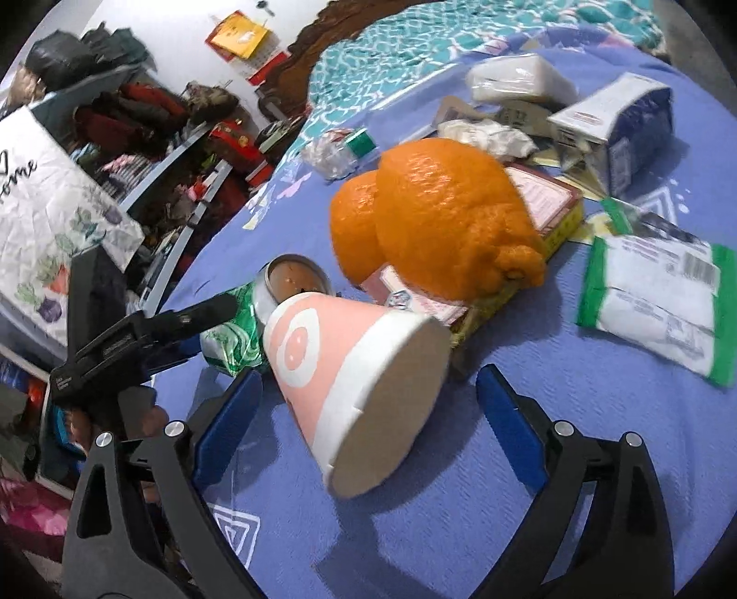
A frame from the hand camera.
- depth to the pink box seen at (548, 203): 11.5 cm
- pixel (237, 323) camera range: 17.6 cm
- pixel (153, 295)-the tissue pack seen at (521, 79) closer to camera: the tissue pack seen at (521, 79)
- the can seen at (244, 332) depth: 17.1 cm
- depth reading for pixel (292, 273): 17.2 cm
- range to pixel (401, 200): 11.4 cm
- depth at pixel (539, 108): 14.4 cm
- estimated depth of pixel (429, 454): 11.1 cm
